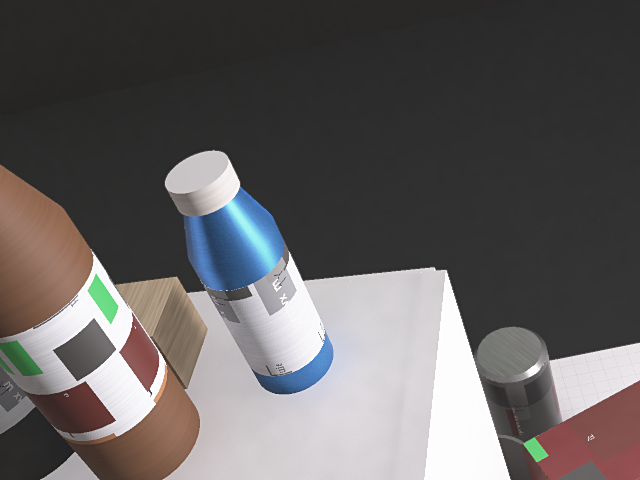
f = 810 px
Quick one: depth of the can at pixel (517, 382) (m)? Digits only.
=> 0.71
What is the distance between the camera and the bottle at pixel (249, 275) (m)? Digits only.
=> 0.36
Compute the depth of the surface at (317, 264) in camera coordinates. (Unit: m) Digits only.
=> 2.23
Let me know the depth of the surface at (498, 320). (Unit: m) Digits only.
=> 1.87
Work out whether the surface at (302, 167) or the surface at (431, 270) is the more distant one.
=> surface at (302, 167)
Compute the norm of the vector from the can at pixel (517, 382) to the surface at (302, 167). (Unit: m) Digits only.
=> 1.97
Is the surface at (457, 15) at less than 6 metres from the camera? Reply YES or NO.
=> YES
